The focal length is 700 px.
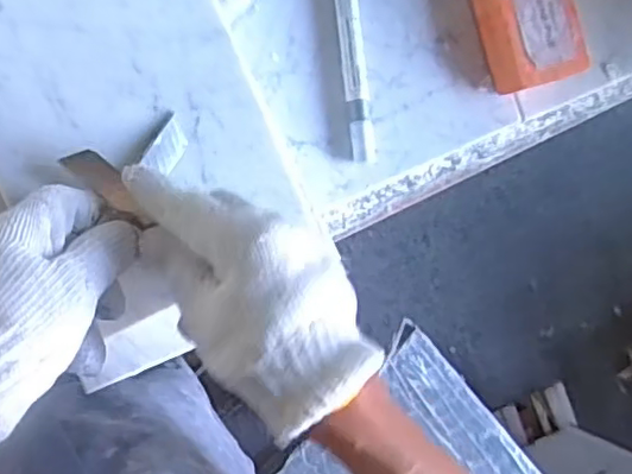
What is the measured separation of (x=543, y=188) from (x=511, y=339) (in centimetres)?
33.4

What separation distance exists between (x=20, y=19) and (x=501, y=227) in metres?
1.33

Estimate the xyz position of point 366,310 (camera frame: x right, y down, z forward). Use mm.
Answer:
(96, 149, 1452)

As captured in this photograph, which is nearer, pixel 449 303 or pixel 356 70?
pixel 356 70

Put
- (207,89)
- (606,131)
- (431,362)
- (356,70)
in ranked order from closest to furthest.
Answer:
1. (207,89)
2. (356,70)
3. (431,362)
4. (606,131)

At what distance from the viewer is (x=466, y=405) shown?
74.7 cm

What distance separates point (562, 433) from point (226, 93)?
3.942ft

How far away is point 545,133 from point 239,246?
0.37 metres

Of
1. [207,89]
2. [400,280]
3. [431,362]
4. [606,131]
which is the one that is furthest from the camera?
[606,131]

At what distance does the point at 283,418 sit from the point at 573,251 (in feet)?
4.67

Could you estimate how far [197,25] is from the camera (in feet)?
1.26

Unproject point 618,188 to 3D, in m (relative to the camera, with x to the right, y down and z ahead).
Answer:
(0.646, -0.106, 1.671)

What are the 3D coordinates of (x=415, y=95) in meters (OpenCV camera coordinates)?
(0.070, -0.103, 0.532)

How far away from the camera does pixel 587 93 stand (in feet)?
1.95

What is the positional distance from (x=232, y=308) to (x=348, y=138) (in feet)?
0.75

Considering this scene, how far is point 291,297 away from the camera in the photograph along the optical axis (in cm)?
31.1

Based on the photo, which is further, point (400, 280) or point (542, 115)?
point (400, 280)

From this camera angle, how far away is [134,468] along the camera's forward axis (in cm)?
33.6

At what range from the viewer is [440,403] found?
0.74 m

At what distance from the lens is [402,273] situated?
58.40 inches

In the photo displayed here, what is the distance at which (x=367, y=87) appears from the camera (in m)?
0.51

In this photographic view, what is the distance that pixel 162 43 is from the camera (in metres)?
0.37

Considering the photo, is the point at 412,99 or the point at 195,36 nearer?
the point at 195,36
